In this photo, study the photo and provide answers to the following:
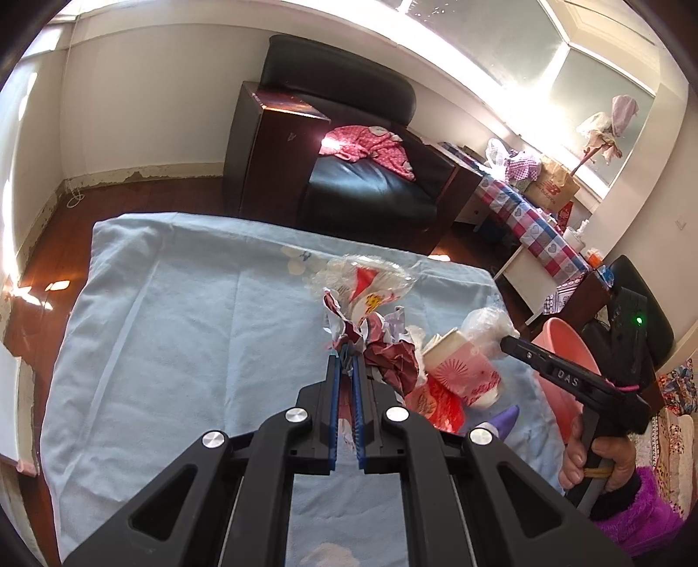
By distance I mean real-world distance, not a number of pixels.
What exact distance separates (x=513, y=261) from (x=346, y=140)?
1.190 meters

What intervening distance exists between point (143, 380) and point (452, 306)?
34.0 centimetres

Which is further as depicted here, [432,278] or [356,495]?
[432,278]

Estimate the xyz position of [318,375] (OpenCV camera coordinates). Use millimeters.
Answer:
(-23, 63, 205)

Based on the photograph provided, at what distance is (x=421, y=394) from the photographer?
0.219 metres

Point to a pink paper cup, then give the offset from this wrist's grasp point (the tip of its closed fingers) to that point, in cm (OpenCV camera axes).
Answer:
[462, 370], offset (10.4, 3.3, 8.9)

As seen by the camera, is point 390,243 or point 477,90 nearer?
point 390,243

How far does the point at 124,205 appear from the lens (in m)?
0.841

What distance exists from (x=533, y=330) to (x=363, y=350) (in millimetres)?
1577

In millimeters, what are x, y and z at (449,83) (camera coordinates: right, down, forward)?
(626, -1306, 1173)

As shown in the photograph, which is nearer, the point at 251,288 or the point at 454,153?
the point at 251,288

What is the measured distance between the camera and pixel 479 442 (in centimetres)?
6.1

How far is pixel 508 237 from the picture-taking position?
1.853m

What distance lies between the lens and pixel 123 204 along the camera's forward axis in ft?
2.772

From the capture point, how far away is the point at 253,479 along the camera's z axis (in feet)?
0.160

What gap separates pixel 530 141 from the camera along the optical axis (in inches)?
63.68

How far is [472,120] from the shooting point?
1.497 m

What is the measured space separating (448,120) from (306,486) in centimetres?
200.0

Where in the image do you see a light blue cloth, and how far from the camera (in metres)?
(175,314), 0.188 metres
